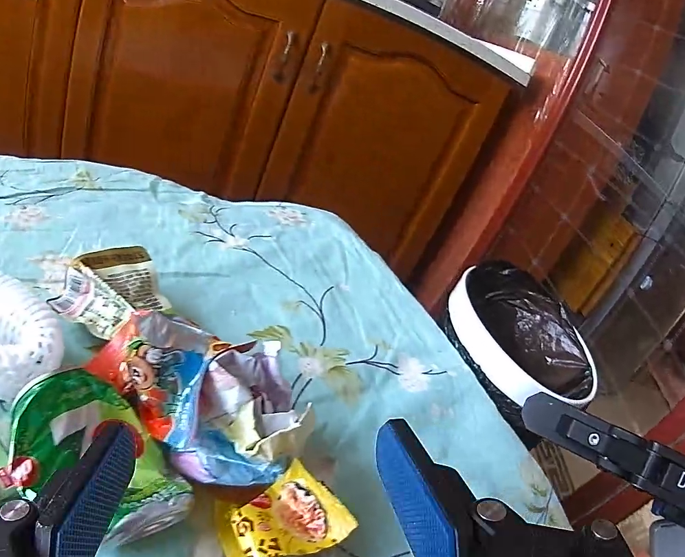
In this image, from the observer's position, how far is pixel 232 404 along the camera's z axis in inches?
6.91

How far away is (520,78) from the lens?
811mm

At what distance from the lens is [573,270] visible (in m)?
1.198

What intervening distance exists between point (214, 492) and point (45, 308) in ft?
0.431

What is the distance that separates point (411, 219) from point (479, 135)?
0.883 ft

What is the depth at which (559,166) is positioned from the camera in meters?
0.780

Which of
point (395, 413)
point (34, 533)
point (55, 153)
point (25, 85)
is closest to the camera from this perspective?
point (34, 533)

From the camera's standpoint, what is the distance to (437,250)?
1142mm

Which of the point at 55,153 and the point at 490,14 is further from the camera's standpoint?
the point at 490,14

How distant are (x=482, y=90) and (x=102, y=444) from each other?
3.187 feet

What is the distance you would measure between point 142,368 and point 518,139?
3.191ft

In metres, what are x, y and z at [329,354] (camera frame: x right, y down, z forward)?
(-0.009, 0.056, 0.310)

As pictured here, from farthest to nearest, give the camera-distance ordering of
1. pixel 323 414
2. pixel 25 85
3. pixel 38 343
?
pixel 25 85
pixel 323 414
pixel 38 343

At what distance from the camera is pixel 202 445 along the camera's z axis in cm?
17.7

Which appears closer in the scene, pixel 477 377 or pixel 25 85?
pixel 477 377

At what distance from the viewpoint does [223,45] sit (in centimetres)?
70.6

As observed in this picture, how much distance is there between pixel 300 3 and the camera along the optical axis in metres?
0.681

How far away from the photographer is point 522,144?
887mm

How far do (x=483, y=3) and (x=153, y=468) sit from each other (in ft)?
4.819

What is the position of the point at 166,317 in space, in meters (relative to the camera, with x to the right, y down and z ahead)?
(-0.090, 0.019, 0.204)

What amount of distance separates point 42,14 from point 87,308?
0.764 metres

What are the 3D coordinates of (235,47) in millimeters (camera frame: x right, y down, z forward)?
(-182, -448, 714)

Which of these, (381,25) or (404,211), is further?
(404,211)
